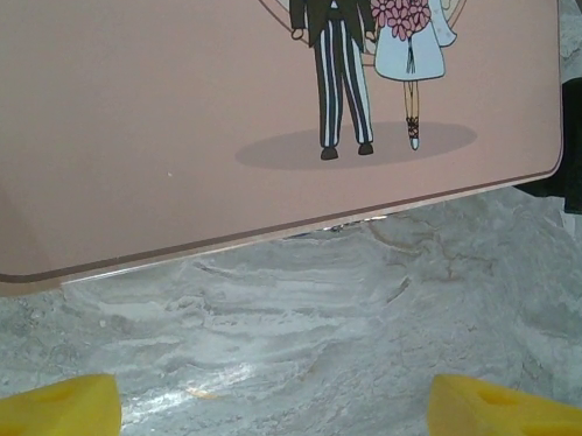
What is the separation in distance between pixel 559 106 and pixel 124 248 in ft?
0.68

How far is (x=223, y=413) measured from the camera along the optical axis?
0.21m

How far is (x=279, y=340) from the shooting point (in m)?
0.23

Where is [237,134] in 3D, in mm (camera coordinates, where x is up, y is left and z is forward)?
(20, 13, 112)

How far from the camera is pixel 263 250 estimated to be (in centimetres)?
22.1

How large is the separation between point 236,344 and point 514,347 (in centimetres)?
26.6

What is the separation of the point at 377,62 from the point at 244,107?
0.05 meters

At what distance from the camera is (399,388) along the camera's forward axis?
0.29 metres

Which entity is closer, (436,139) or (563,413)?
(563,413)

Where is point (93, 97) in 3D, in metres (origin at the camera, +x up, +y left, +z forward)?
(0.024, 0.040, 0.090)

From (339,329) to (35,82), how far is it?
206 millimetres

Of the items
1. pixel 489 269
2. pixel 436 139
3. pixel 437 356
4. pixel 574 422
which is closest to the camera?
pixel 574 422

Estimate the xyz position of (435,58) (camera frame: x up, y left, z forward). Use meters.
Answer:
(0.054, -0.049, 0.159)

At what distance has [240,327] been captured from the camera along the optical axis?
214 millimetres

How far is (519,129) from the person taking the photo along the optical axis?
7.65 inches

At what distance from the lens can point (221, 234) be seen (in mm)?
110

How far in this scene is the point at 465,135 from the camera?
17.1 cm

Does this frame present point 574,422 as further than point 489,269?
No

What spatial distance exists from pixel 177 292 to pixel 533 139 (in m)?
0.17

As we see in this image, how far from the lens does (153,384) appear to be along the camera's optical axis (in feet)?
0.62

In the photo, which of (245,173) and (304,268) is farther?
(304,268)

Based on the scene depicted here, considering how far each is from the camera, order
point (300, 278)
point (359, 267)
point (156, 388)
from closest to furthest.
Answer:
point (156, 388) → point (300, 278) → point (359, 267)

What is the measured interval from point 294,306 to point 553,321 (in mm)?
299
